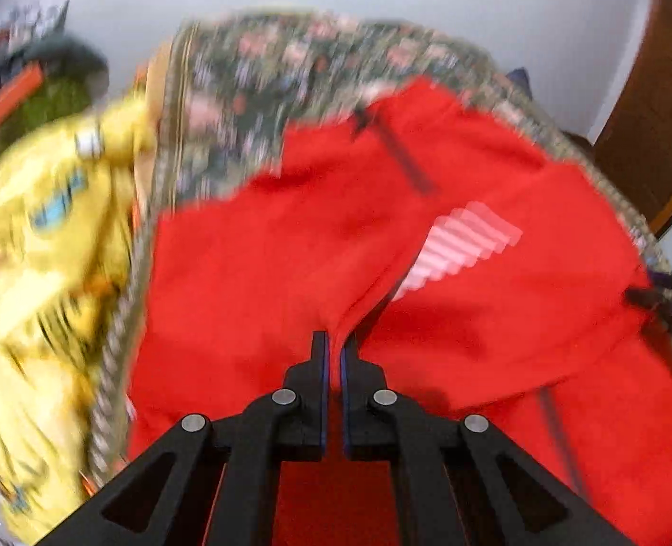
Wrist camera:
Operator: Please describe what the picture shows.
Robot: A black two-fingered gripper is pinching a fold of red fabric draped over a floral-patterned chair, with yellow printed fabric at the left.
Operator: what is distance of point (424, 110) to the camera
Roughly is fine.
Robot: Approximately 11 inches.
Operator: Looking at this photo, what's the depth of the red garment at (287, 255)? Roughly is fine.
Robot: 9 inches, roughly.
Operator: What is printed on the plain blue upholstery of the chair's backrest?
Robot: The upholstery is floral, not plain blue.
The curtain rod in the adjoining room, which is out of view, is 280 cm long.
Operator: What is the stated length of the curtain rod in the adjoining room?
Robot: The curtain rod is stated to be 280 cm long.
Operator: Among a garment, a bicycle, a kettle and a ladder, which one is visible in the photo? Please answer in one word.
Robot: Garment
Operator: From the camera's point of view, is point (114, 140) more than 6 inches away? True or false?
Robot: True.
